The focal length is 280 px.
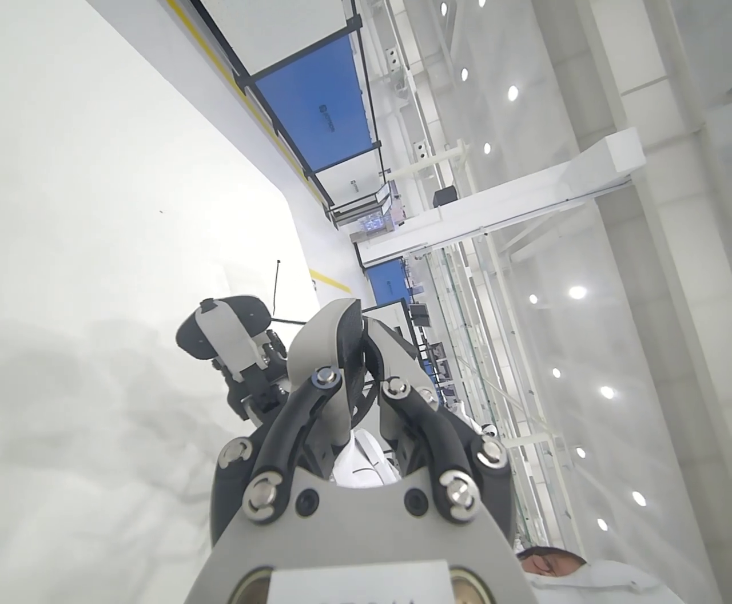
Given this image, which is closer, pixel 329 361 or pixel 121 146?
pixel 329 361

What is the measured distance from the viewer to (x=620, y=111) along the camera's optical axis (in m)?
2.20

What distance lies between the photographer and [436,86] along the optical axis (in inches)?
156.75

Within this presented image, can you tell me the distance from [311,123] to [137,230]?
2.80 m

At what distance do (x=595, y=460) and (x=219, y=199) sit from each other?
194.11 inches

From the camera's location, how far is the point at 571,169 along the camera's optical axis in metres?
2.57

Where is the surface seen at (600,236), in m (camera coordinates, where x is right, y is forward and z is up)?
(2.555, 2.738, 0.900)

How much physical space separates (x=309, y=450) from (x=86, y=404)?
20.0 centimetres

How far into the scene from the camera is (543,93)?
9.120ft

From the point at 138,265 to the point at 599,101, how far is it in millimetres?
3810

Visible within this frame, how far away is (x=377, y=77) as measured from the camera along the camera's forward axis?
12.083ft

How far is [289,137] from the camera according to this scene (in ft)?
8.23

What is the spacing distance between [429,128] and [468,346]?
369.7 centimetres

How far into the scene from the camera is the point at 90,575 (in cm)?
14.6

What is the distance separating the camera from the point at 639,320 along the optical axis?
101.10 inches

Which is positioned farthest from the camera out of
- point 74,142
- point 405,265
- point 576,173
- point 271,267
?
point 405,265

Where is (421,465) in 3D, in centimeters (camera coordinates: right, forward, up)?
(1.7, 7.5, -4.2)

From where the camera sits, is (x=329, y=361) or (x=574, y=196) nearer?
(x=329, y=361)

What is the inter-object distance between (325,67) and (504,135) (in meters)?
2.62

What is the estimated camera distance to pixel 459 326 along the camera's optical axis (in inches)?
184.46

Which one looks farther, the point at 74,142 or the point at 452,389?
the point at 452,389

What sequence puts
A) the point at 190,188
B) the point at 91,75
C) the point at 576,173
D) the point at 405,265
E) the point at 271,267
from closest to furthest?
1. the point at 91,75
2. the point at 190,188
3. the point at 271,267
4. the point at 576,173
5. the point at 405,265

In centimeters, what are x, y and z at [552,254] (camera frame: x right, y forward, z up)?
(248.1, 335.1, 86.0)
